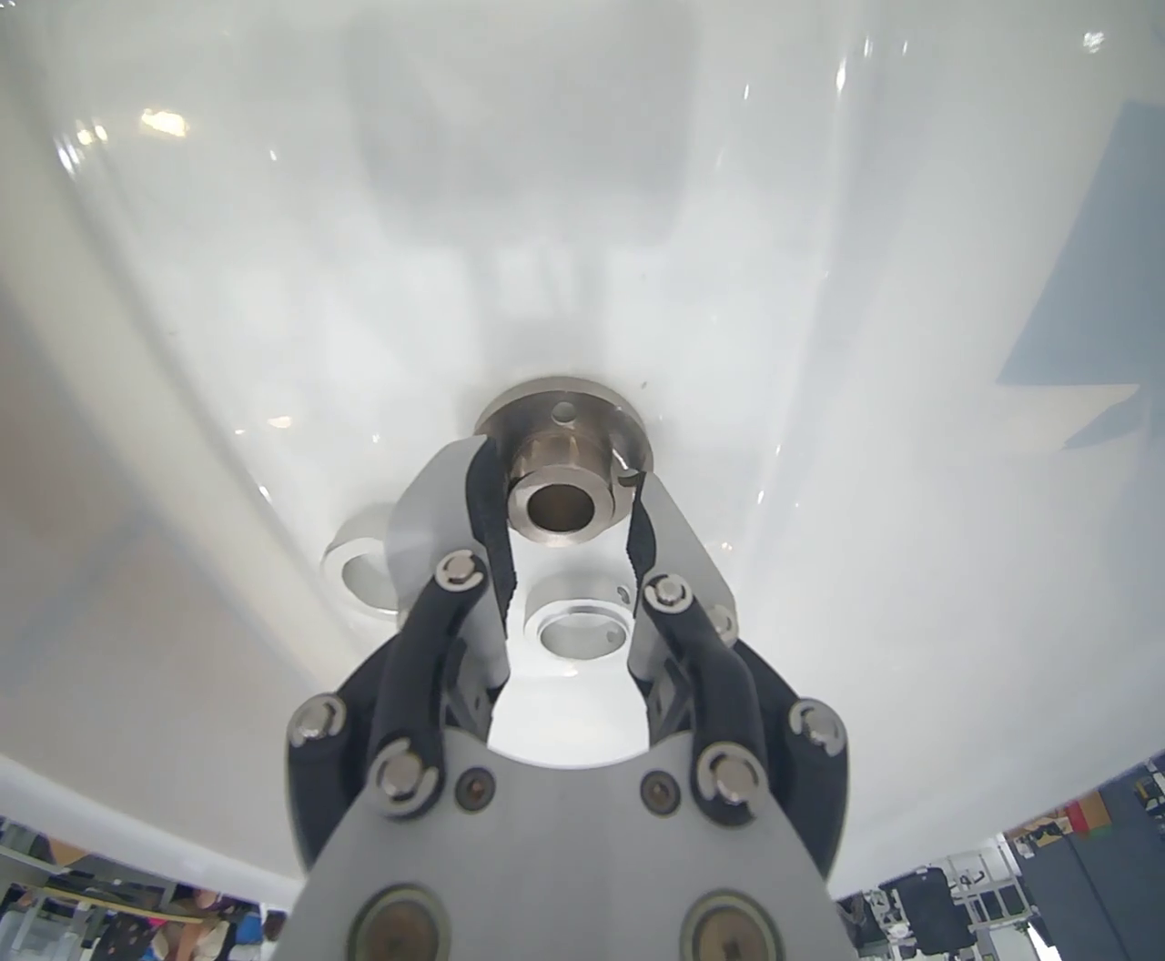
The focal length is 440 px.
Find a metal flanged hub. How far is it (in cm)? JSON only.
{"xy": [572, 445], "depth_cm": 11.6}
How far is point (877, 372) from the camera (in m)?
0.118
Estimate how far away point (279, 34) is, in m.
0.076
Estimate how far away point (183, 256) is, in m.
0.101
